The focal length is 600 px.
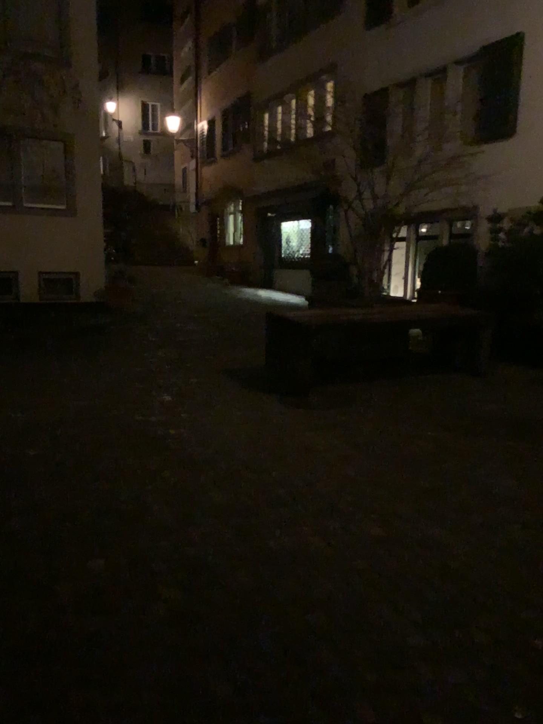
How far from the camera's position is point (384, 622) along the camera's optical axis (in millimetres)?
2389

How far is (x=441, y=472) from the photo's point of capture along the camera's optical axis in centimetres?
407

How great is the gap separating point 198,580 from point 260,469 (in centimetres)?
137

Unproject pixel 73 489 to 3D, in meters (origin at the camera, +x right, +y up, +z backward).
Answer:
(-1.15, -0.79, -3.50)

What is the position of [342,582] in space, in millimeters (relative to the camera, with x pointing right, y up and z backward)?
(320, -1018, -2658)

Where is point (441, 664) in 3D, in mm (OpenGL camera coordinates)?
(620, -1126, -2164)

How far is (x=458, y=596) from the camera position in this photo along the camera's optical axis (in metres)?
2.61

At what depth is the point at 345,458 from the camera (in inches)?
168

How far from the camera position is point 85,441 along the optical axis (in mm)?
4297

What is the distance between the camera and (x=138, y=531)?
3.04m

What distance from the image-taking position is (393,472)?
13.3 ft

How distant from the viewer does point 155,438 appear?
4.44m

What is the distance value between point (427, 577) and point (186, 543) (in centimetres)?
116

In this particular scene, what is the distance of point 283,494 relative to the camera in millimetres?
3574
